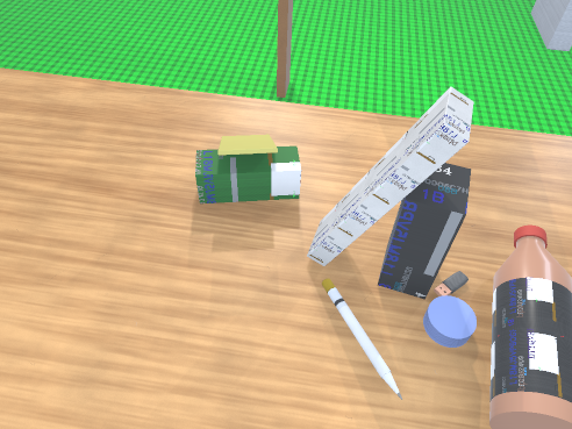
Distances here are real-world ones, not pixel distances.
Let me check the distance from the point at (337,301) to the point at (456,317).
10.9 centimetres
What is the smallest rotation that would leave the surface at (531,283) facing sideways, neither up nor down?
67 deg
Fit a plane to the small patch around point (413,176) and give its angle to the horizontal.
90 deg
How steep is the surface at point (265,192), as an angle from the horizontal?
90 deg
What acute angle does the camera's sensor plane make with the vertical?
49 deg
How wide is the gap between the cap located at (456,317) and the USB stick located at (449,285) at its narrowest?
0.5 centimetres
